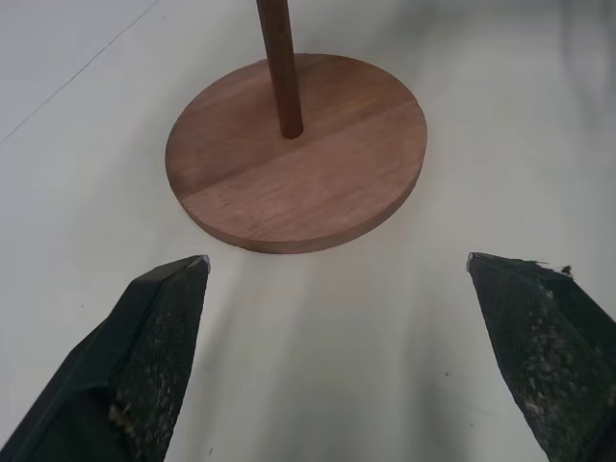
1. quick q: pixel [323, 120] under 35 centimeters from the cam?
yep
2. Say the depth of pixel [472, 110].
approx. 20.6 centimeters
3. How far does pixel [376, 97] lie from the point of view of this shot?
approx. 20.6 centimeters
4. How far do you reckon pixel [190, 371] is from pixel [472, 110]?
approx. 19.3 centimeters
